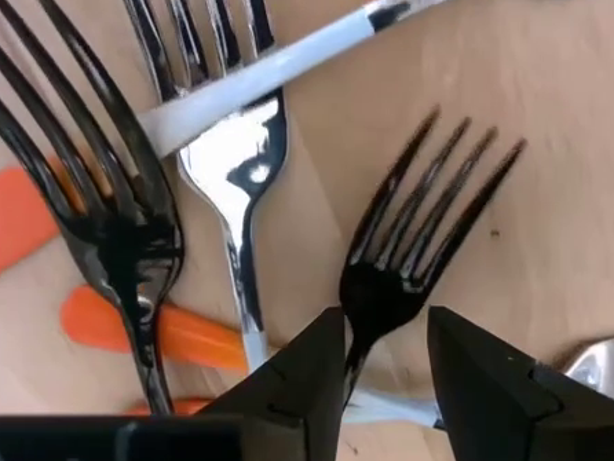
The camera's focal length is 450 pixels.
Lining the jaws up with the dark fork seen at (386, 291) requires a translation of 0.1 inches to the left and 0.3 inches up.
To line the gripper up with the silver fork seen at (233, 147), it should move 1.4 inches to the left and 1.7 inches up.
